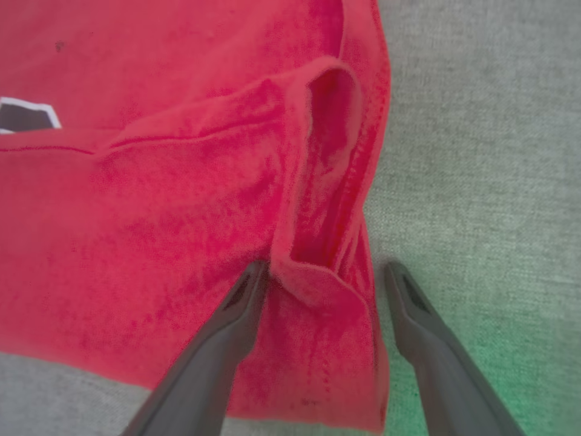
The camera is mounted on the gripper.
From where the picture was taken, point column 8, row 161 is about 13.5 cm away.
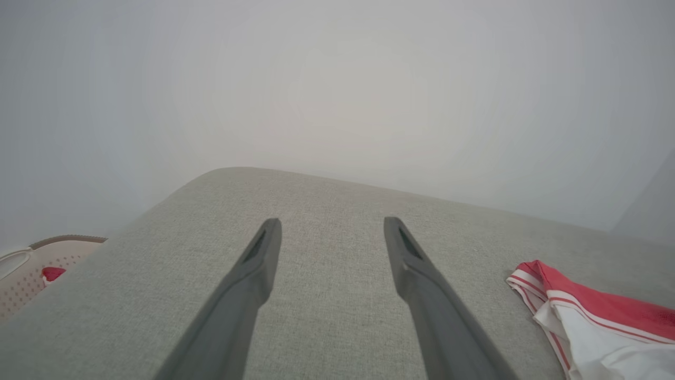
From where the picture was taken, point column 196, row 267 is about 27.0 cm away.
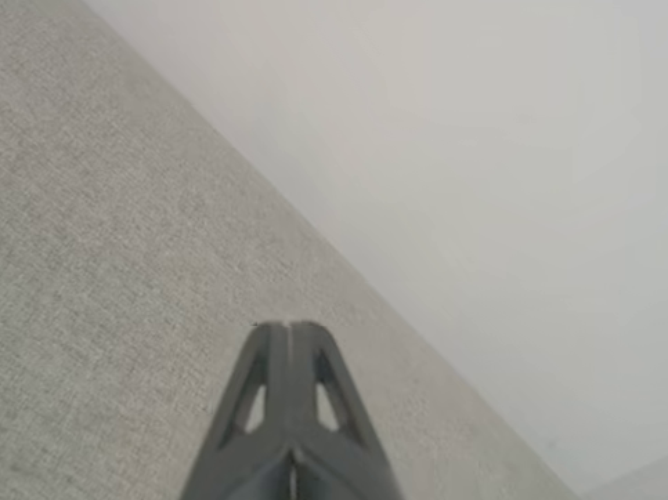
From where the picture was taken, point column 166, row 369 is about 26.5 cm away.
